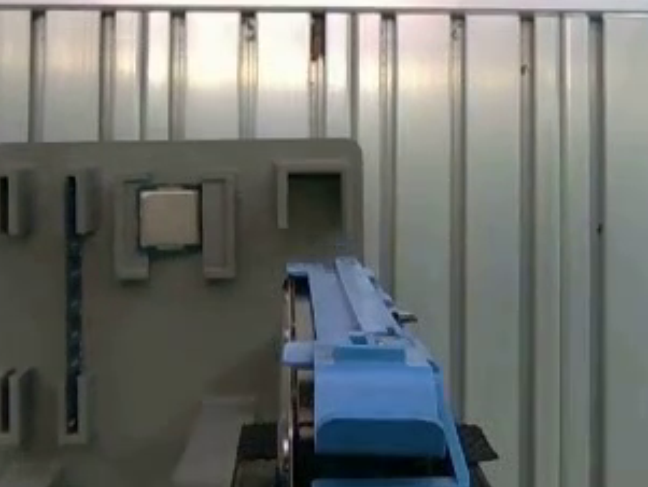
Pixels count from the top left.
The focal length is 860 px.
**Question:** If you spun the picture half a turn, which of the small square chip seen at <171, 216> or the grey fixture would sit higher in the frame?
A) the grey fixture
B) the small square chip
**Answer:** A) the grey fixture

**Question:** If you faced the camera, which of your ears, left or right, would be farther from the grey fixture?
A) left
B) right
**Answer:** A) left

